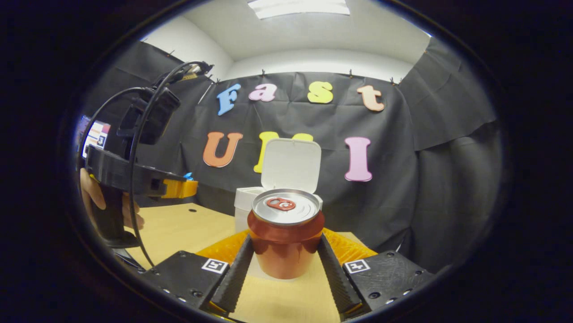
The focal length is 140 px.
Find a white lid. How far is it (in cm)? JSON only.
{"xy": [291, 159], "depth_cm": 48.4}
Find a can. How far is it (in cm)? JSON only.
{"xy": [285, 219], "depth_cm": 9.5}
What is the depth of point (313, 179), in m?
0.47
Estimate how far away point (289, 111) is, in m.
0.97
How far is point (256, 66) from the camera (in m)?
1.39
